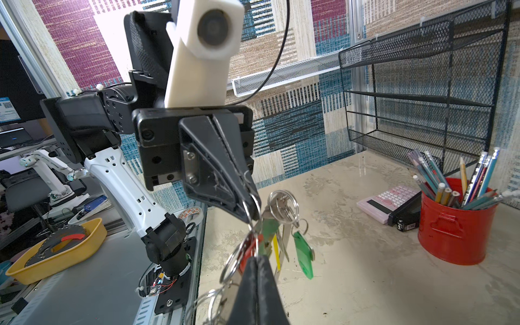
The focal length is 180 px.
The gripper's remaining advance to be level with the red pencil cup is 15.9 centimetres.
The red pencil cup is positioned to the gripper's right.
